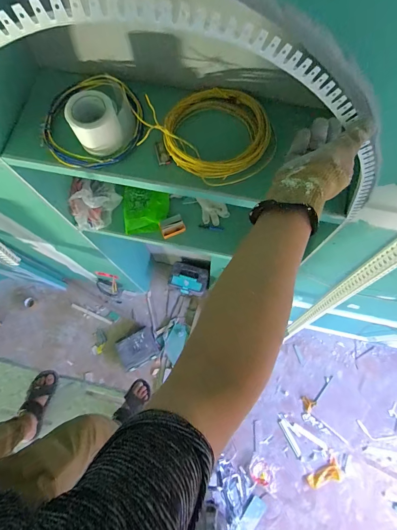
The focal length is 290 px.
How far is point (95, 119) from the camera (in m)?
0.66
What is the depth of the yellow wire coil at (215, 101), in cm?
73.5
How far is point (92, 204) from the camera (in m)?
1.06
